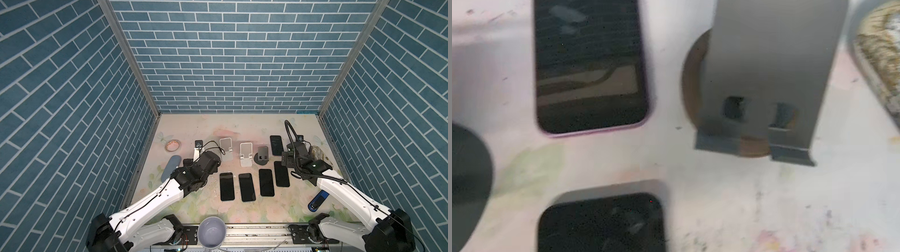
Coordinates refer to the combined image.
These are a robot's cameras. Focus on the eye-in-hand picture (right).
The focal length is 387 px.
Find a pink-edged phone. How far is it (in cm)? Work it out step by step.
Location: (587, 26)
Edges: (534, 32), (641, 26)
Apparent size = sqrt((641 - 534)**2 + (32 - 26)**2) = 107 px
Physical size ~ 7.1 cm
Distance from the camera = focal length * physical size / apparent size = 387 * 7.1 / 107 = 25.7 cm
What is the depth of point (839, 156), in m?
0.269
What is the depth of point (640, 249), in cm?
22.1
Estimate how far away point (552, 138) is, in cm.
24.3
